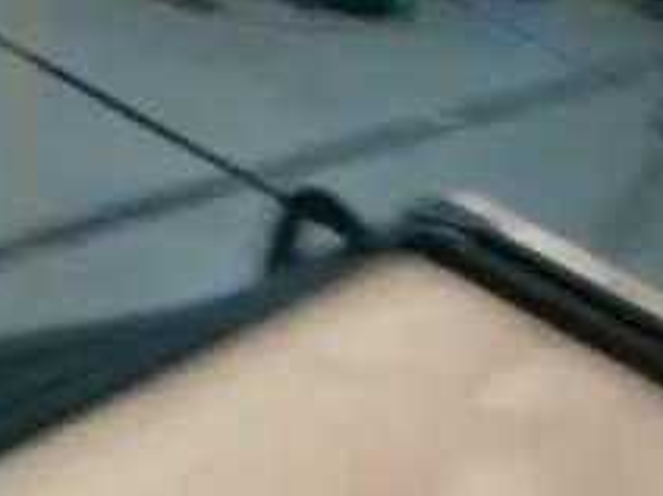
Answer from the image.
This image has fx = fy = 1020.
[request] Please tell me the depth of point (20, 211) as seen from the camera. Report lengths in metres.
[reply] 2.39 m.
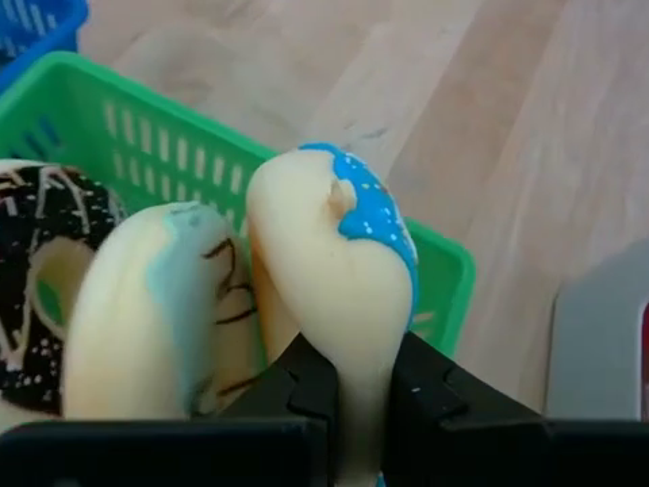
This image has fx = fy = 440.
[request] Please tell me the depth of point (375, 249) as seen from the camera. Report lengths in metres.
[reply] 0.08 m.
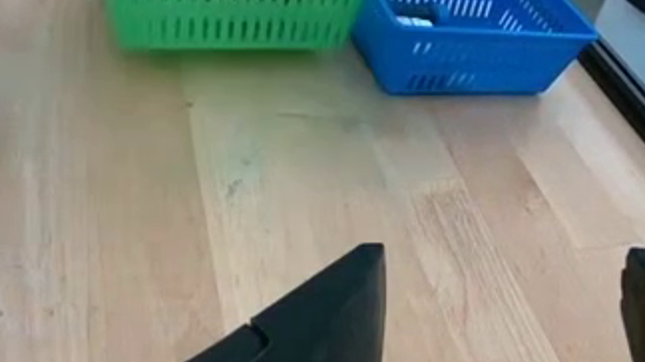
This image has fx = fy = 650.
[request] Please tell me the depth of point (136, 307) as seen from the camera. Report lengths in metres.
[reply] 0.27 m.
